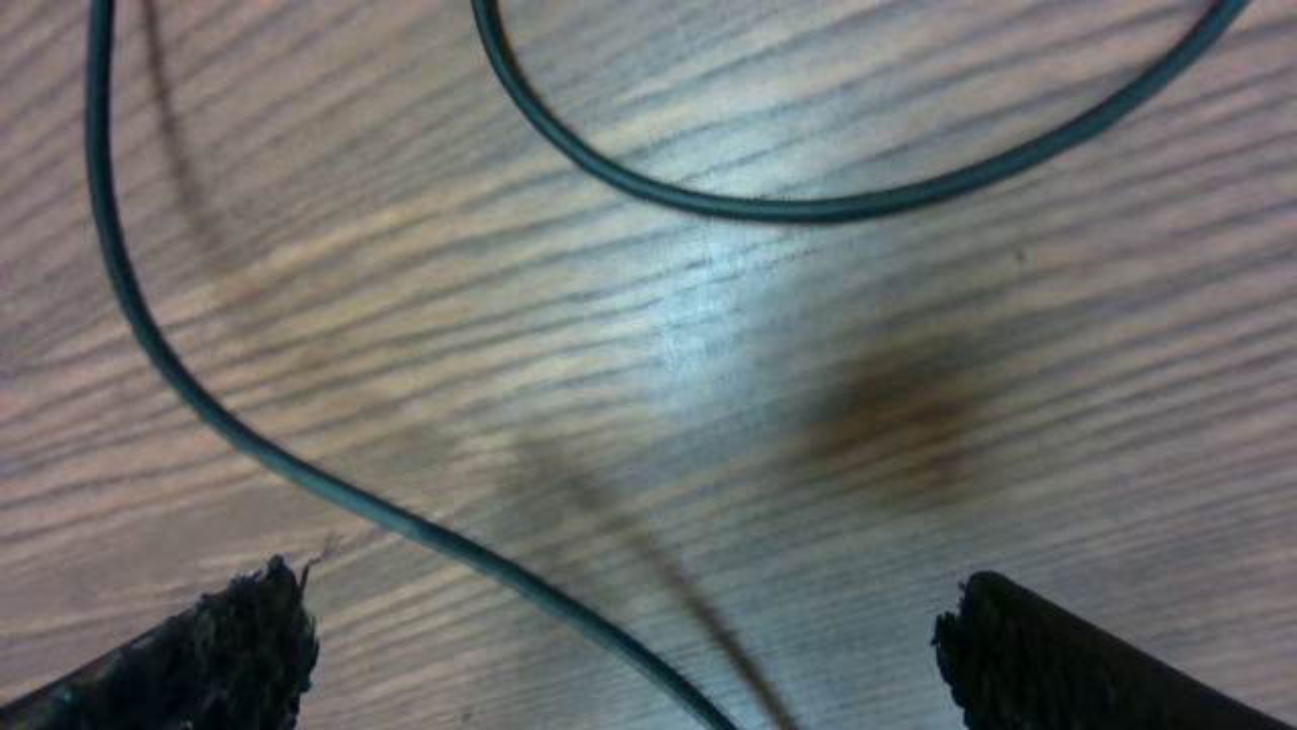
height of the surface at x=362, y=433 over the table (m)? 0.000 metres
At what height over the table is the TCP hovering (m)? 0.052 metres
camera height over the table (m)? 0.141 metres
